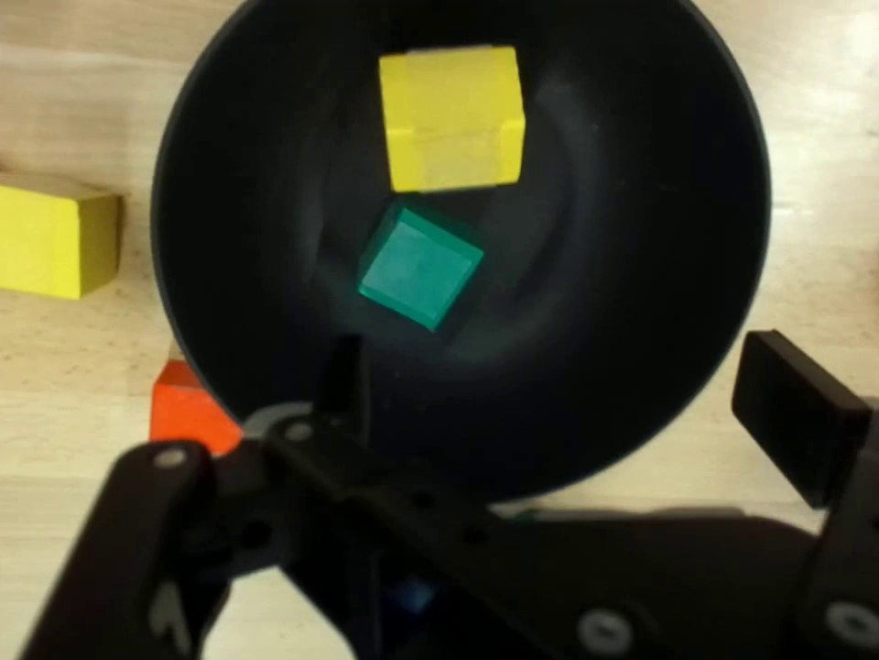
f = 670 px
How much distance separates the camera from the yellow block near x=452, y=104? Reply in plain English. From where the picture was taken, the yellow block near x=452, y=104 is about 195 mm away.
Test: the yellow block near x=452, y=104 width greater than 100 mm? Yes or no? No.
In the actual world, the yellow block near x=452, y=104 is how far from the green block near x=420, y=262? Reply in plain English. A straight line from the yellow block near x=452, y=104 to the green block near x=420, y=262 would be 53 mm long.
